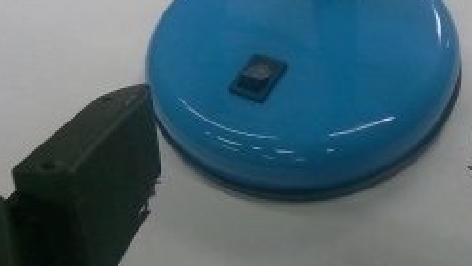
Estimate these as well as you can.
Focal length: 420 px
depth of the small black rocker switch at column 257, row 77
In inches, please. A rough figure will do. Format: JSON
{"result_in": 6}
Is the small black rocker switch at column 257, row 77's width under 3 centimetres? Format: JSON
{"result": true}
